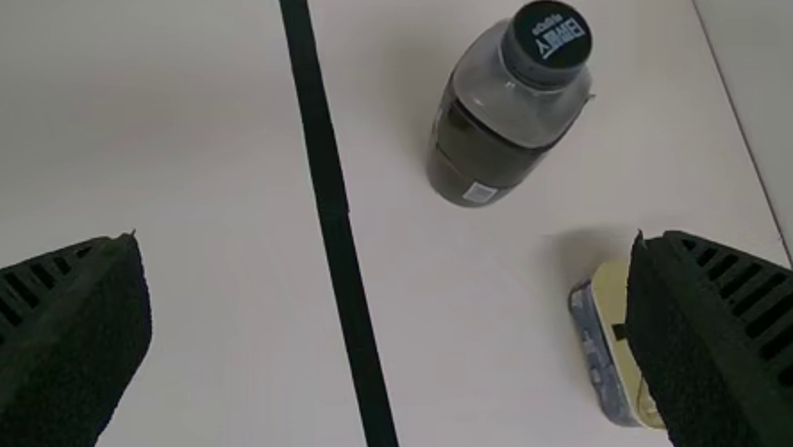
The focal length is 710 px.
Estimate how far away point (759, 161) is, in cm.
51.9
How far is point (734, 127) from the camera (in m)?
0.527
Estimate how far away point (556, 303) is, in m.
0.456
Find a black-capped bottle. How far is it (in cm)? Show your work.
Pixel: (518, 88)
Endpoints: (460, 61), (556, 143)
Size in the image = √((556 − 460)² + (143 − 61)²) = 126 px
Real size ≈ 6.4 cm
Depth = focal length × real size ÷ size in the image = 710 × 6.4 ÷ 126 = 36.1 cm
